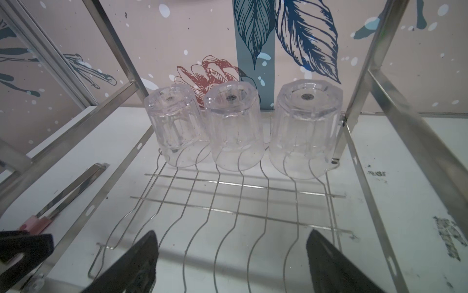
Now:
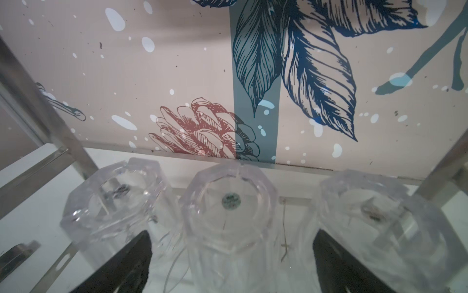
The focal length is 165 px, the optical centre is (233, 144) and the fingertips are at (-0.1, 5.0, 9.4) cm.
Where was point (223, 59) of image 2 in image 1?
[226, 18]
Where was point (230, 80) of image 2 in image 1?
[233, 37]
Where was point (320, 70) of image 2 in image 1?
[307, 21]
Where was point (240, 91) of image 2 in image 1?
[241, 47]
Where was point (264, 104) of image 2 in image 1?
[262, 56]
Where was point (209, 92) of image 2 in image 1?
[216, 49]
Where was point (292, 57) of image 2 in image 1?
[283, 11]
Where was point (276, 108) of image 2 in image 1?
[272, 59]
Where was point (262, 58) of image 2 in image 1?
[259, 14]
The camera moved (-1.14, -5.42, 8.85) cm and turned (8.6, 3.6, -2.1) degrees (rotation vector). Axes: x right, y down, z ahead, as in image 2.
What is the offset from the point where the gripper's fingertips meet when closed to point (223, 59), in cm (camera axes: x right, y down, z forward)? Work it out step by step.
Match in image 1: (226, 18)
Lens distortion: small
Without the rotation = (226, 18) rotated by (-8.6, -3.6, 2.1) degrees = (220, 53)
Disparity in y = 53 − 59 = -6 px, too small to triangulate
Estimated depth ≈ 28.0 cm
Right of the camera ≈ -1.7 cm
Down from the camera ≈ -13.5 cm
From the fingertips = (right, down, depth) − fingertips = (-1.7, -13.5, 28.0) − (-0.1, 5.0, 9.4) = (-1.6, -18.5, 18.6) cm
Between the fingers? no
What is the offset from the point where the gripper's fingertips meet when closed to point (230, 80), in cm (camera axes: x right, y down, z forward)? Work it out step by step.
Match in image 1: (233, 37)
Lens distortion: small, but non-square pixels can throw off triangulation
Estimated depth ≈ 29.6 cm
Right of the camera ≈ -0.5 cm
Down from the camera ≈ -10.6 cm
From the fingertips = (right, down, depth) − fingertips = (-0.5, -10.6, 29.6) − (-0.1, 5.0, 9.4) = (-0.4, -15.6, 20.2) cm
Between the fingers? no
